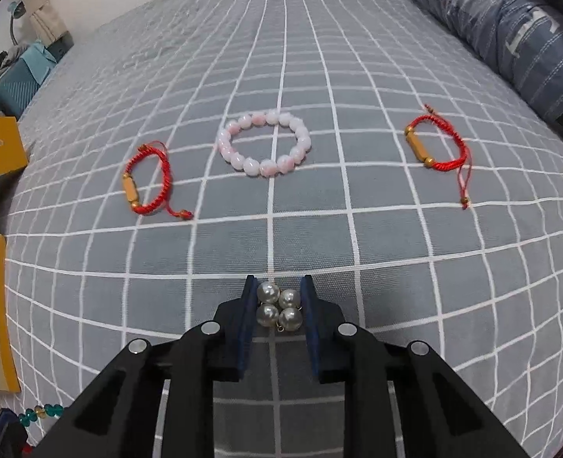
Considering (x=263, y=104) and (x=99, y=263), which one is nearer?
(x=99, y=263)

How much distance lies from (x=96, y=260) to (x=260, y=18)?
0.534 meters

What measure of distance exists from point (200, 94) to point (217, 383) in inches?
10.76

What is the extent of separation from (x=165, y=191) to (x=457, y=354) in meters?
0.228

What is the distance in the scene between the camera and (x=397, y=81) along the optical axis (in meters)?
0.217

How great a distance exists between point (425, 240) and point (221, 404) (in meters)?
0.158

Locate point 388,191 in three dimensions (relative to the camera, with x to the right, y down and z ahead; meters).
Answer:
(0.073, -0.025, 0.151)

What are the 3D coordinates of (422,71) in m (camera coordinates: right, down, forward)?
(0.191, -0.211, 0.231)

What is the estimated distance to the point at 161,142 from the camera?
0.195 metres

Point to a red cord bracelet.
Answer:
(147, 187)

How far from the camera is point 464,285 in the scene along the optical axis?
0.119 meters

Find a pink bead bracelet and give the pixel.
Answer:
(265, 146)

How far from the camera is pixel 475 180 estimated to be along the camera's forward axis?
0.483ft

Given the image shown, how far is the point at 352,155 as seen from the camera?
167 millimetres

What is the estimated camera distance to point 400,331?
0.115 metres

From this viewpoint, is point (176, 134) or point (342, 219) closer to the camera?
point (342, 219)

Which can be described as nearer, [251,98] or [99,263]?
[99,263]

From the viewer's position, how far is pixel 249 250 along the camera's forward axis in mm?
142

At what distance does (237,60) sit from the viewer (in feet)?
0.881
